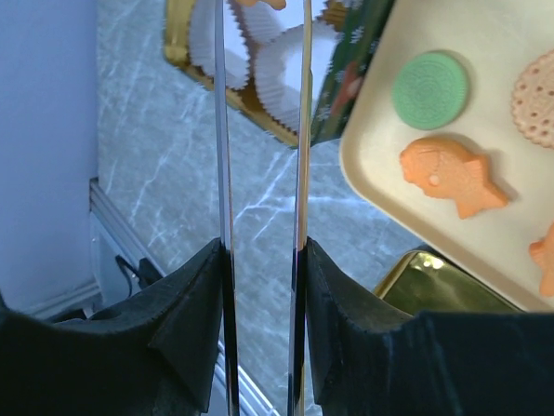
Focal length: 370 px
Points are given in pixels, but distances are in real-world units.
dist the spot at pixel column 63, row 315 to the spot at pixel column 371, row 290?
They're about 74.2 centimeters apart.
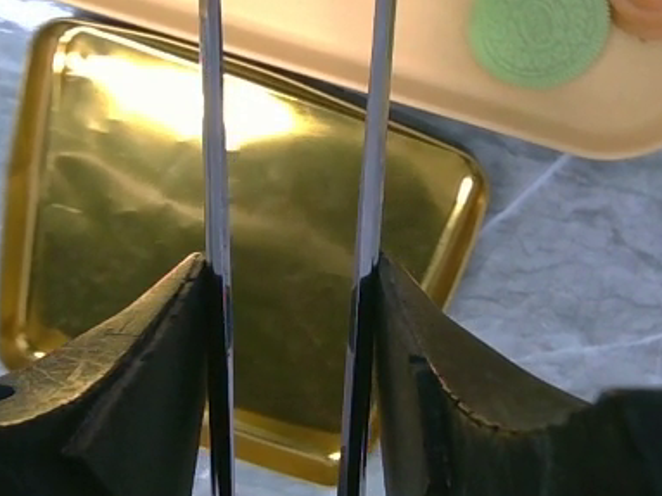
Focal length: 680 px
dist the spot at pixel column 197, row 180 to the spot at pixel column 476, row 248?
They're about 11.2 centimeters apart.
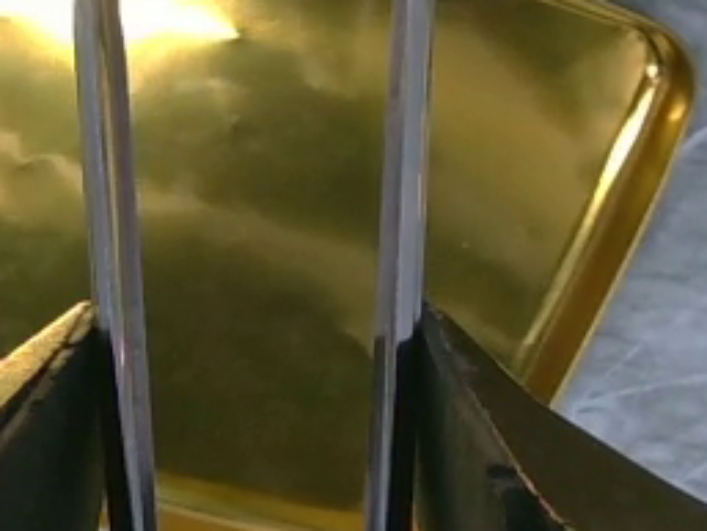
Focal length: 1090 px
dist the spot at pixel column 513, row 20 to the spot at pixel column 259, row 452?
They're about 13.4 centimeters apart.
